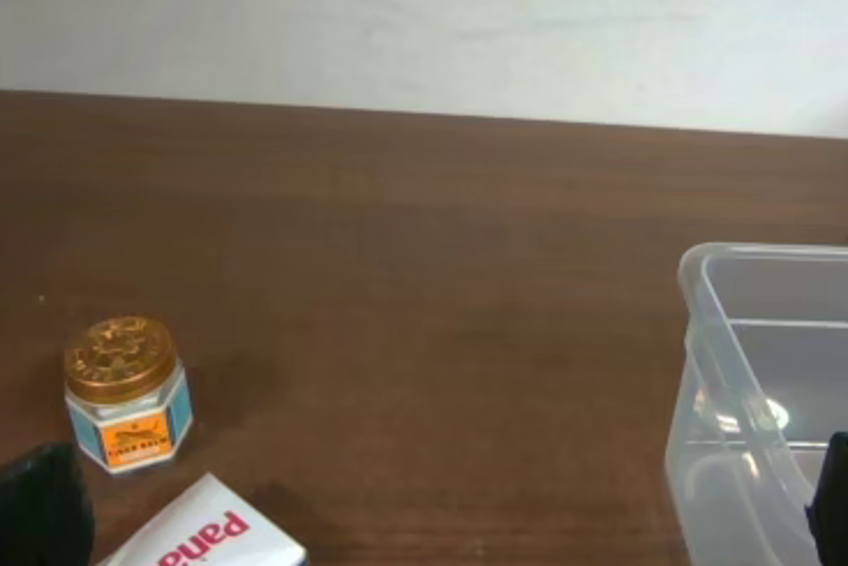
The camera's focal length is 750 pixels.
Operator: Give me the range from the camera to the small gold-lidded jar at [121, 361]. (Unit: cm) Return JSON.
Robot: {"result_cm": 27.6}
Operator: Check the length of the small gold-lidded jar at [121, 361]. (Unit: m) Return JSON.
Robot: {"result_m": 0.058}
